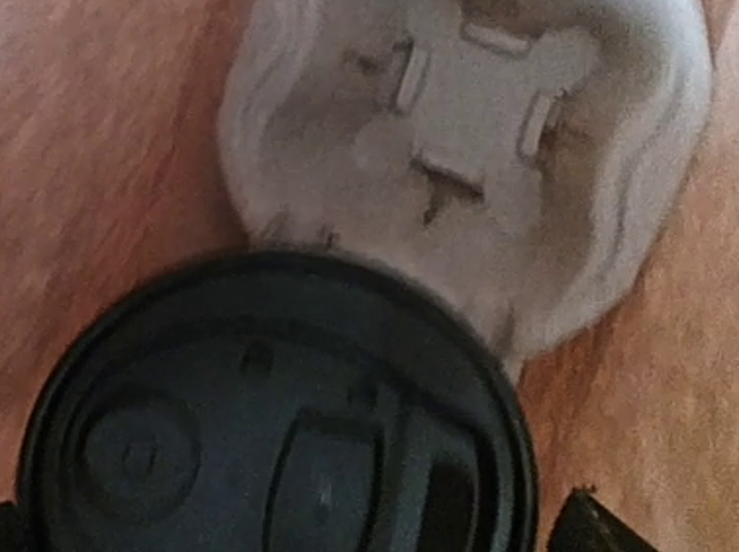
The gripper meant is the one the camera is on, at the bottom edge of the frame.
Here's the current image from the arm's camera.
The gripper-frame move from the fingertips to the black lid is 0.1 inches to the left, 0.6 inches up and 0.0 inches back.
